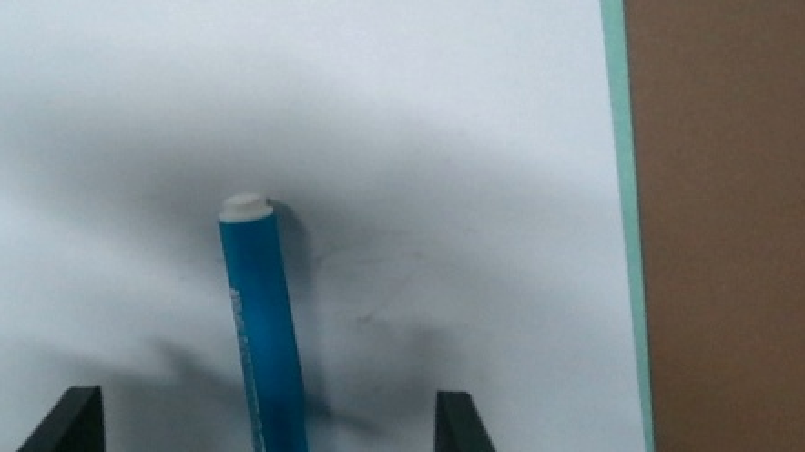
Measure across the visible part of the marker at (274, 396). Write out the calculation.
Actual span ≈ 1.6 cm
Edges: (247, 400), (303, 392)
Span in the image = √((303 − 247)² + (400 − 392)²) = 57 px
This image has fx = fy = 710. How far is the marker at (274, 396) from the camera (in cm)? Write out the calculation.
Distance = focal length × actual span / span in the image = 710 × 1.6 / 57 = 19.9 cm
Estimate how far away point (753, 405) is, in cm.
21.2
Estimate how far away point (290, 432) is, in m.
0.198
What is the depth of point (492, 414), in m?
0.210
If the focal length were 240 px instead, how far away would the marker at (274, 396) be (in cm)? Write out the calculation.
Distance = focal length × actual span / span in the image = 240 × 1.6 / 57 = 6.7 cm
